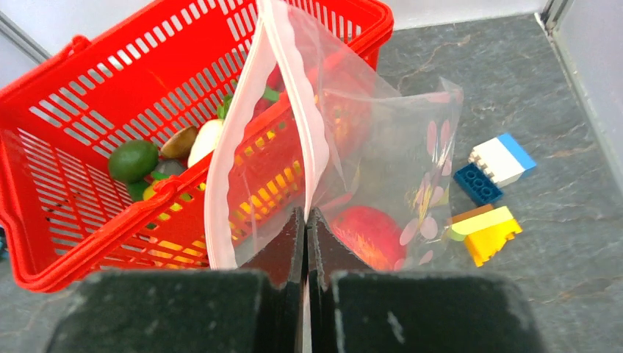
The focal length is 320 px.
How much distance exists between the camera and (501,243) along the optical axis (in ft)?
1.317

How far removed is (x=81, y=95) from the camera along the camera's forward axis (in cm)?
46.0

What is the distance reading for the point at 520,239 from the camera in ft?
1.403

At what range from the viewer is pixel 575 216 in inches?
16.85

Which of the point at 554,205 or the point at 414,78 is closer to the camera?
the point at 554,205

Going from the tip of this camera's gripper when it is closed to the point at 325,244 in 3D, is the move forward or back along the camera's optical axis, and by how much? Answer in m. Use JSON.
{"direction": "back", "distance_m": 0.053}

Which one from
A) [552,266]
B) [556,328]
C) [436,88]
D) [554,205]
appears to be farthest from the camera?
[436,88]

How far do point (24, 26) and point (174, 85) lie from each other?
1.768 feet

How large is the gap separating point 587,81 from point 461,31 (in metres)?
0.232

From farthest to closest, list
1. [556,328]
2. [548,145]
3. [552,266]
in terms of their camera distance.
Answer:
[548,145] > [552,266] > [556,328]

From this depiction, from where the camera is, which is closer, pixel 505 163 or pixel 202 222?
pixel 202 222

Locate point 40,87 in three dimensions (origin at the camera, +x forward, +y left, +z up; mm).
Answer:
(431, 368, 123)

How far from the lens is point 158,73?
512mm

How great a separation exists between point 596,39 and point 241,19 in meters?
0.585

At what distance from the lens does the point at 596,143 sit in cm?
47.1

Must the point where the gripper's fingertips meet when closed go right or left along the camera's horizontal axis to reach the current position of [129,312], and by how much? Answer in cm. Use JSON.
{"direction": "left", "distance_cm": 1.6}

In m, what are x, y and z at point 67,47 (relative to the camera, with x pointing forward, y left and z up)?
(0.427, 0.329, 0.177)

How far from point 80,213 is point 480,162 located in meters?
0.565

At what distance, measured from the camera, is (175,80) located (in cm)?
53.6

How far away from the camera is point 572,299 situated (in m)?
0.385

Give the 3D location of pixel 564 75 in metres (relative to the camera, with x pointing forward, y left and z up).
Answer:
(0.533, -0.432, 0.173)

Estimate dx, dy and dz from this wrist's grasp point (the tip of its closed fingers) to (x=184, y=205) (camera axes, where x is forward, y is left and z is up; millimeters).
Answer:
(180, 129, -12)

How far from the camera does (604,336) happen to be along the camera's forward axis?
0.363m

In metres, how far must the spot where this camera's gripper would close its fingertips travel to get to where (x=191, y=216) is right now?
0.244

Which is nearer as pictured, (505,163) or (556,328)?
(556,328)

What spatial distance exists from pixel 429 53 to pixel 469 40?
0.079m

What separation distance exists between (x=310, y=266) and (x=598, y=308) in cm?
47.0
